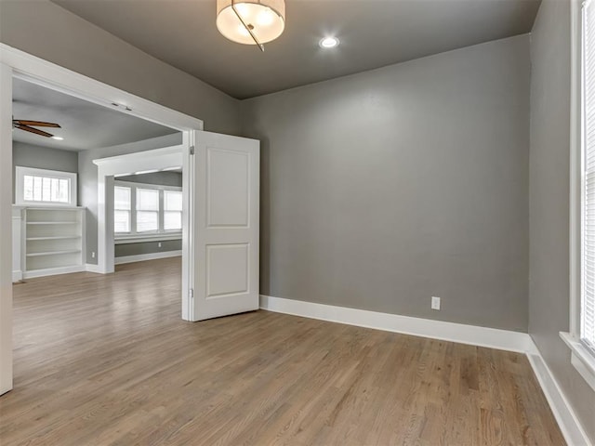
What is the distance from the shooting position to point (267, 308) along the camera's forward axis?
155 inches

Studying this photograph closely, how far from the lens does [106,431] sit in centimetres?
164

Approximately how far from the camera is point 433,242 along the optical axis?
3.00m

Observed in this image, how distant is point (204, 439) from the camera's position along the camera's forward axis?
159cm

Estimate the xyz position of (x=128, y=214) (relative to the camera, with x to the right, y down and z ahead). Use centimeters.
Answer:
(-450, -24, 824)

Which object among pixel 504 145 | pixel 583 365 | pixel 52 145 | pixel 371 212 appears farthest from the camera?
pixel 52 145

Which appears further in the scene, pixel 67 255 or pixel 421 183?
pixel 67 255

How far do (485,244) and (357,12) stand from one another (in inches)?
87.7

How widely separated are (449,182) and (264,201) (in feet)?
7.08

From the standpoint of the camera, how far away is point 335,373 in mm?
2283

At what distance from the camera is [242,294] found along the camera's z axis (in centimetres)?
373

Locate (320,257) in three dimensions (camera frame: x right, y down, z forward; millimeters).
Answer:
(266, 407, 3613)

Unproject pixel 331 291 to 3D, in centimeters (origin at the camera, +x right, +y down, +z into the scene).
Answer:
(39, 78, 353)

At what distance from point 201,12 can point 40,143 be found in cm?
591

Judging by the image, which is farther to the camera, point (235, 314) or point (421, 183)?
point (235, 314)

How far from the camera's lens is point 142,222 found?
8.60 m

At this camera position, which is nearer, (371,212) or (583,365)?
(583,365)

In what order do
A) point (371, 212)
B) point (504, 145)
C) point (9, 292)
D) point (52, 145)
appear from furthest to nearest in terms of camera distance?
1. point (52, 145)
2. point (371, 212)
3. point (504, 145)
4. point (9, 292)

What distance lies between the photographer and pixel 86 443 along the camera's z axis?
5.06 ft

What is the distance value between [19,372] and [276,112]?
136 inches

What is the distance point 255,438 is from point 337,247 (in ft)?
7.16

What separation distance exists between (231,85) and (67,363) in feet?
10.4

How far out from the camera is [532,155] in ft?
8.25
